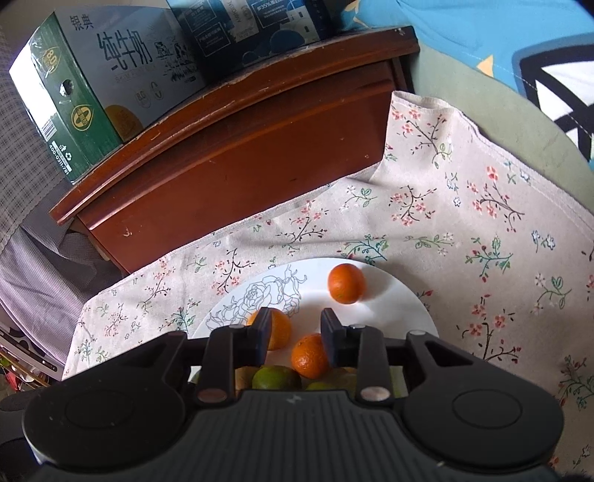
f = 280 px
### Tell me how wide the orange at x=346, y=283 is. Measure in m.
about 0.028 metres

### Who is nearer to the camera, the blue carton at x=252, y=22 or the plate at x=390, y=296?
the plate

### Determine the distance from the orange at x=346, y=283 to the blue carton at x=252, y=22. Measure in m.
about 0.424 metres

